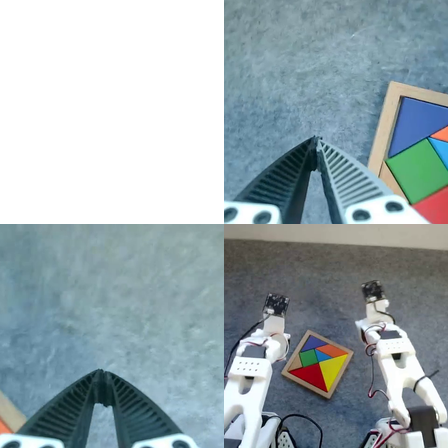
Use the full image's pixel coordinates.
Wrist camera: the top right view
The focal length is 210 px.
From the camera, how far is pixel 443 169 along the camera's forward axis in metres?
0.158

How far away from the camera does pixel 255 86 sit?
18.9 cm

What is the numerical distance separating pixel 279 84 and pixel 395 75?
101 millimetres

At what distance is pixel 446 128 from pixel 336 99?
0.087m

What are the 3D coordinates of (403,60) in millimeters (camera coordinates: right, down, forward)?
(58, -43, 183)

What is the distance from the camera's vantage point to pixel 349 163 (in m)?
0.103

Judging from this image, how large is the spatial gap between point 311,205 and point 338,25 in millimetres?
157

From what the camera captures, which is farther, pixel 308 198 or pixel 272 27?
pixel 272 27

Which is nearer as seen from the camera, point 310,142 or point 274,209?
point 274,209

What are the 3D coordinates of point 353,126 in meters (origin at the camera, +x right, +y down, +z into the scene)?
(0.015, 0.012, 0.177)

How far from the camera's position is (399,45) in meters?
0.185

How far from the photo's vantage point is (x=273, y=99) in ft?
0.610

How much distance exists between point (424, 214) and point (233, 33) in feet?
0.736

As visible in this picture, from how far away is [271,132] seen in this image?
0.182 metres

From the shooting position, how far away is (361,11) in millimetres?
192

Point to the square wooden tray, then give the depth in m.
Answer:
(383, 126), 0.167 m

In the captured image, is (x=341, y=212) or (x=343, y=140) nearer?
(x=341, y=212)

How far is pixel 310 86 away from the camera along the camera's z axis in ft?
0.608
